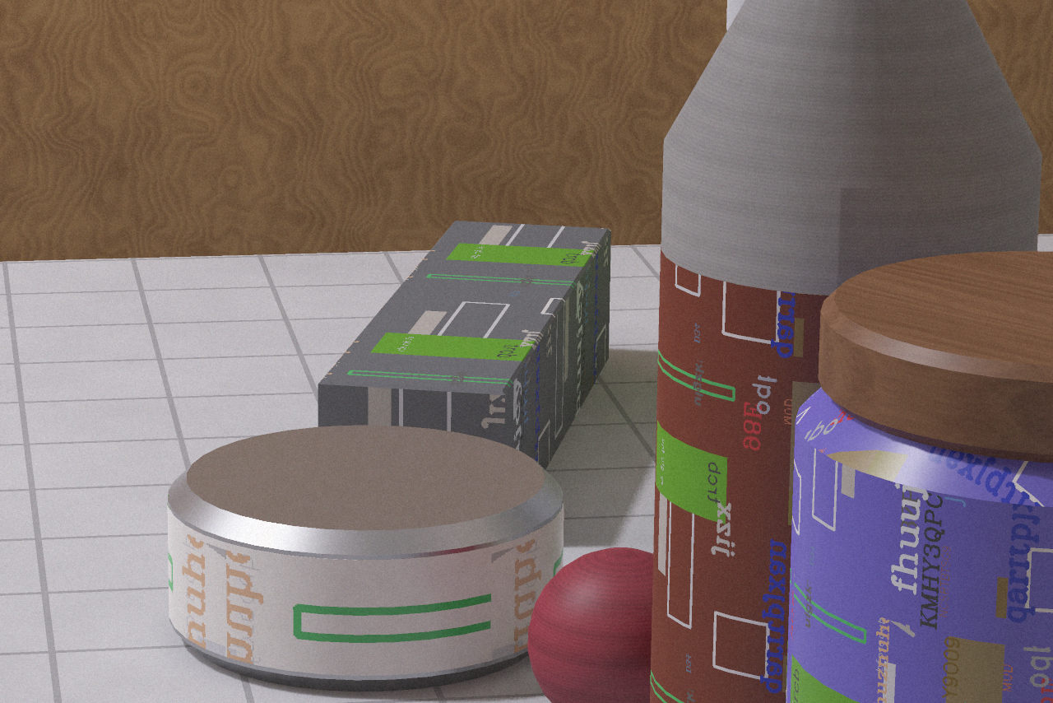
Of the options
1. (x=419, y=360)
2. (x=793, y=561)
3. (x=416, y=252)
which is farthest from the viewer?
(x=416, y=252)

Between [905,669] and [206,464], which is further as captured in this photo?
[206,464]

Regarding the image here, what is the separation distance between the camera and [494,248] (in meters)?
0.970

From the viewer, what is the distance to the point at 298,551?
740 millimetres

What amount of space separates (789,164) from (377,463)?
19.8cm

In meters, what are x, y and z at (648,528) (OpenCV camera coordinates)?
(0.029, 0.042, 0.859)

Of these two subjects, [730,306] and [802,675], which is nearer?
[802,675]

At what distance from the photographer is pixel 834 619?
56.0 cm

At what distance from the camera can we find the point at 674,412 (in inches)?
25.24

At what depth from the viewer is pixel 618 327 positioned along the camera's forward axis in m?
1.040

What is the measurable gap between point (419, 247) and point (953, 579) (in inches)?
28.69

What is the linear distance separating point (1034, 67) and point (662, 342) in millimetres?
661

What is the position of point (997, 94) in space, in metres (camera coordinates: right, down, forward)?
(0.081, -0.044, 0.626)

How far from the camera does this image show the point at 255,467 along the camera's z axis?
0.783 metres

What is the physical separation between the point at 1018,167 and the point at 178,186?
649 millimetres

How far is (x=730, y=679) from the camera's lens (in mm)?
639

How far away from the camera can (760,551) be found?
630 mm
